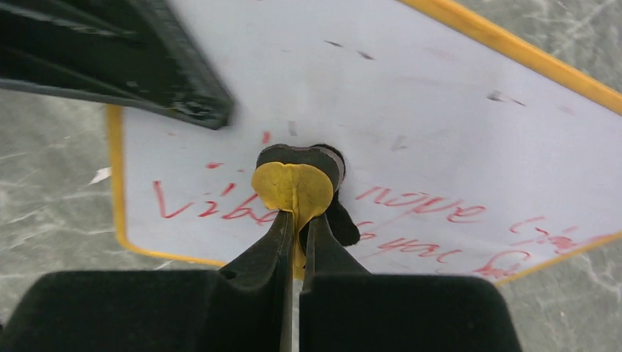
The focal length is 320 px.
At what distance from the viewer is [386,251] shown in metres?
0.200

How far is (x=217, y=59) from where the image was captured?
4.03 inches

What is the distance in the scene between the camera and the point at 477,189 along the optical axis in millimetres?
158

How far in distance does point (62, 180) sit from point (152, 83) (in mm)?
181

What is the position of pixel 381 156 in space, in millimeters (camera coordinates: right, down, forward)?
(28, -8, 138)

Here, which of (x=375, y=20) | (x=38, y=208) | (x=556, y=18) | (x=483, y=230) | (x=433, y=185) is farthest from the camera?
(x=556, y=18)

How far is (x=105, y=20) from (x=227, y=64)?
34 mm

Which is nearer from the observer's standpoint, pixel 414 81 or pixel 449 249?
pixel 414 81

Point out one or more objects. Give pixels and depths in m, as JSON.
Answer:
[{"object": "small yellow eraser", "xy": [293, 187], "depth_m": 0.126}]

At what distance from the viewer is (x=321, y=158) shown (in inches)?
4.93

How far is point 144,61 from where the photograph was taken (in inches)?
3.70

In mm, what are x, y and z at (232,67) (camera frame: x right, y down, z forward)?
(-28, -35, 105)

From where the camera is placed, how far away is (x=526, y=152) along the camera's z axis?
0.463ft

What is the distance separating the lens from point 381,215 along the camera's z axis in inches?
6.75

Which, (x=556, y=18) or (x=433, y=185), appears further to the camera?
(x=556, y=18)

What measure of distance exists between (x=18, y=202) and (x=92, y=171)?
0.052 metres

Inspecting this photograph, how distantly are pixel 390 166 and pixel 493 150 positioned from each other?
45 mm

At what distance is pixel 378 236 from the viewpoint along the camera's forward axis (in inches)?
7.35
